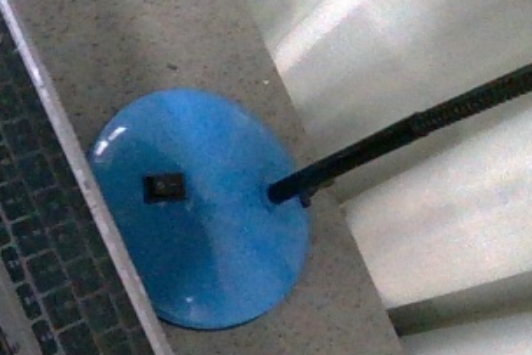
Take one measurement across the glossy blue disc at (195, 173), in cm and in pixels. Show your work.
True span ~ 13.9 cm
Edges: (159, 91), (259, 315)
Apparent span = sqrt((259 - 159)**2 + (315 - 91)**2) = 245 px
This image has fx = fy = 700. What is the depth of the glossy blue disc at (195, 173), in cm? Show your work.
Distance = focal length * true span / apparent span = 700 * 13.9 / 245 = 39.7 cm
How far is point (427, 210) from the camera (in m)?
0.396
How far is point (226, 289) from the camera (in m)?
0.379
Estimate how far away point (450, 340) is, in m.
0.436
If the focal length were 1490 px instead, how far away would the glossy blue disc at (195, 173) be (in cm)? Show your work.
Distance = focal length * true span / apparent span = 1490 * 13.9 / 245 = 84.5 cm
